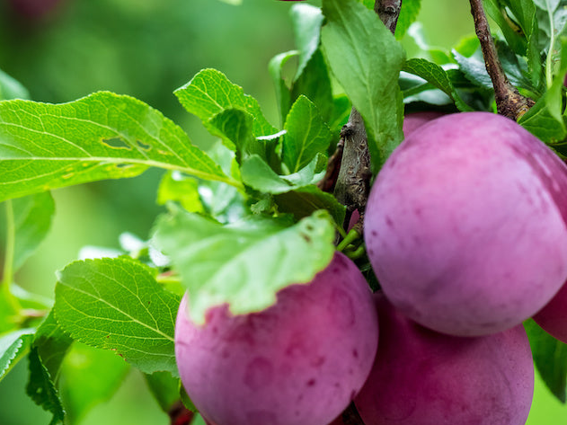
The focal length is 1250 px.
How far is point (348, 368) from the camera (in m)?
0.250
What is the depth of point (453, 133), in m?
0.248
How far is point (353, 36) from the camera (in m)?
0.270
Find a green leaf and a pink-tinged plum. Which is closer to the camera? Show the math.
Green leaf: at (70, 146), depth: about 28.7 cm
Pink-tinged plum: at (473, 225), depth: about 23.7 cm
Depths: 23.7 < 28.7
Answer: pink-tinged plum
